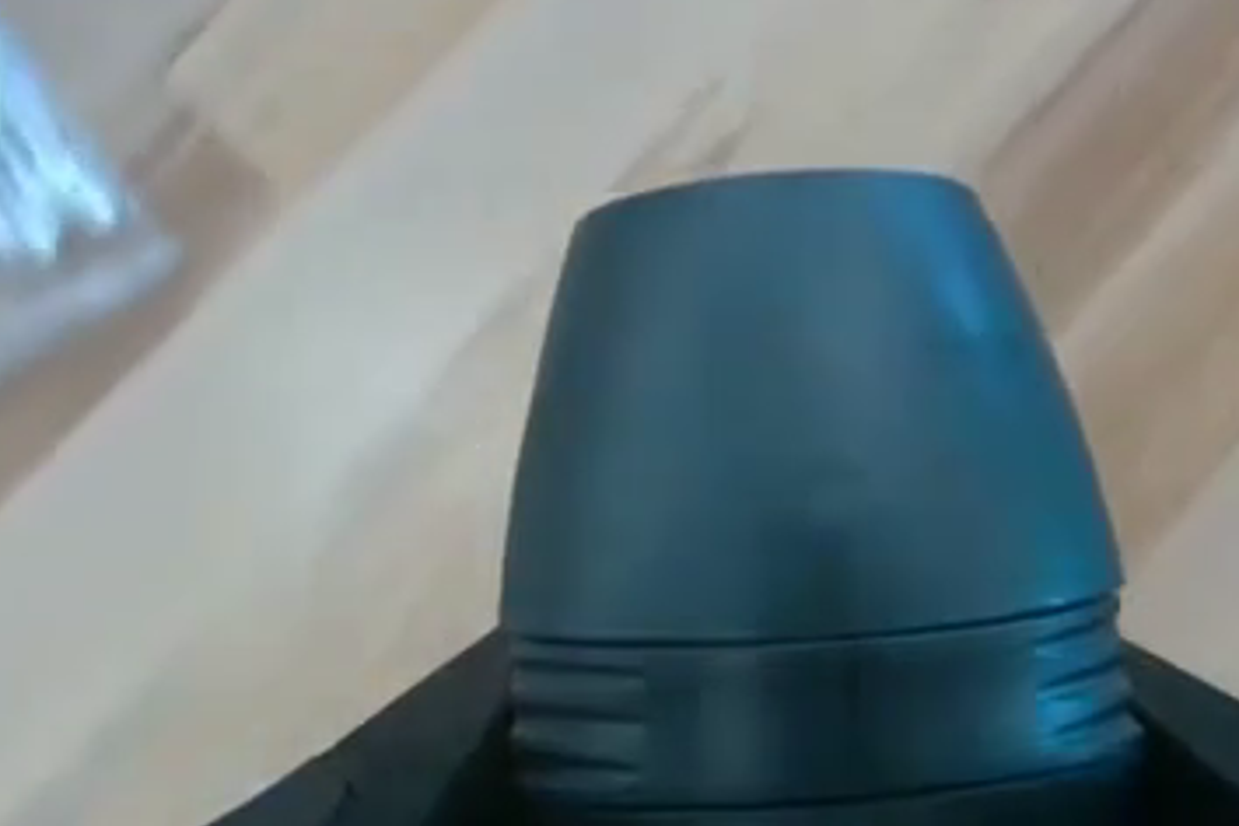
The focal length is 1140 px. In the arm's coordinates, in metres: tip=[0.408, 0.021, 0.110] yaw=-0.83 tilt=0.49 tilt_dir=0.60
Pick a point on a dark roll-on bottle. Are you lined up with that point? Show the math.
Dark roll-on bottle: at (827, 722)
Going straight down, the gripper lands at: (812, 666)
Gap right in the image ~ -0.005 m
Gap up in the image ~ -0.002 m
Image right, in the arm's axes = (cos(yaw), sin(yaw)) = (cos(-0.83), sin(-0.83)) = (0.675, -0.738)
Image up, in the arm's axes = (-sin(yaw), cos(yaw)) = (0.738, 0.675)
Move = gap right * image right + gap up * image up = -0.005 * (0.675, -0.738) + (-0.002) * (0.738, 0.675) = (-0.005, 0.002) m
Target = tip + move = (0.408, 0.021) + (-0.005, 0.002) = (0.403, 0.023) m
Length of the move = sqrt((-0.005)**2 + 0.002**2) = 0.005 m
Lined up (within 0.02 m)? 0.005 < 0.02, so yes
